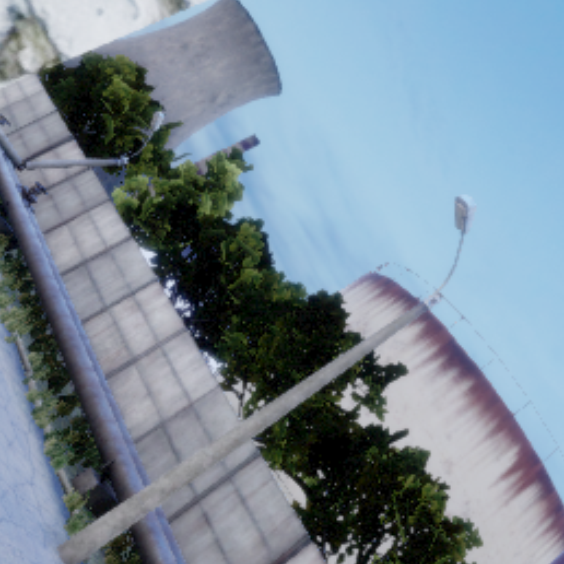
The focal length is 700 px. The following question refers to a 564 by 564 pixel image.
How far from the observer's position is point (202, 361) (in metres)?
24.0

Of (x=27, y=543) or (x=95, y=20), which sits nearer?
(x=95, y=20)

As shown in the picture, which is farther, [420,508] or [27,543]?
[420,508]

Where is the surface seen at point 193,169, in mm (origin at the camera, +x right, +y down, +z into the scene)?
(-4374, -6308, 39265)

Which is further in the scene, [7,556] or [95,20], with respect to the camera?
[7,556]

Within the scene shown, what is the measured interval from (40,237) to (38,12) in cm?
2722

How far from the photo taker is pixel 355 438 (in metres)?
24.5

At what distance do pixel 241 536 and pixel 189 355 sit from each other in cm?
651

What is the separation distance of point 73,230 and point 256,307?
8718 mm

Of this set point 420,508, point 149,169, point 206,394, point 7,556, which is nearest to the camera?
point 7,556

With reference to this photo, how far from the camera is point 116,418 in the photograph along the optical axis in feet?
69.0

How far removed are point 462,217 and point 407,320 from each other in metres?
2.79

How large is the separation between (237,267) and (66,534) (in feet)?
55.5

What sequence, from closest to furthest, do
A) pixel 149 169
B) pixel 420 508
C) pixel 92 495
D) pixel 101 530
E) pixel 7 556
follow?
pixel 7 556 < pixel 101 530 < pixel 92 495 < pixel 420 508 < pixel 149 169

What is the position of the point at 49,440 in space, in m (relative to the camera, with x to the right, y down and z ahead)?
(-5.03, 3.43, 18.77)

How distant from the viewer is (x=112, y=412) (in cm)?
2120

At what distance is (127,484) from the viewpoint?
723 inches

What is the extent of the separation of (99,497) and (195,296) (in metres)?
14.3

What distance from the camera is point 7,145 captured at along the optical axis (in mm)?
31255

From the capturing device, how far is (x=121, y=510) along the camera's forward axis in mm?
15566

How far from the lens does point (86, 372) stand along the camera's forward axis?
2110 cm

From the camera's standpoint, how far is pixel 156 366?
24.5m

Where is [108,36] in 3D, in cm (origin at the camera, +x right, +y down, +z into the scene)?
(-33, -50, 145)
